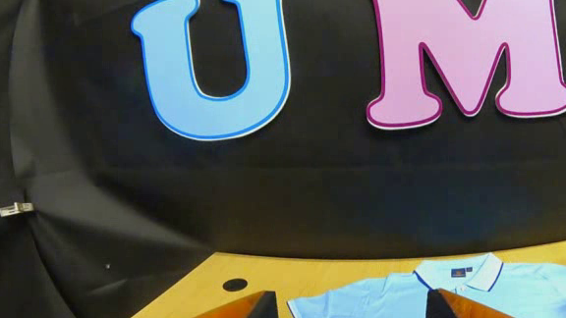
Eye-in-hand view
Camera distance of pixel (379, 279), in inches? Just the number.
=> 21.4
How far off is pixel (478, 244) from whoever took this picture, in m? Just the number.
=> 0.493
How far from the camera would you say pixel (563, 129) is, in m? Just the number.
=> 0.354
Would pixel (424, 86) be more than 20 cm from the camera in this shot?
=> yes
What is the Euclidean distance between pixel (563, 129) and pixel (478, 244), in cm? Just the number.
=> 29.5
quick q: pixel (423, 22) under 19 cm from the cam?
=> no
